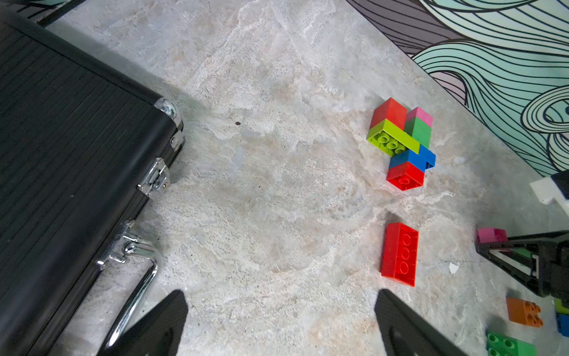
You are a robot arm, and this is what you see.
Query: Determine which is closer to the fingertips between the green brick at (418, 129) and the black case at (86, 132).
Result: The black case.
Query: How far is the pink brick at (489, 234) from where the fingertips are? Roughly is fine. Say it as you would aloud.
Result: Forty-one centimetres.
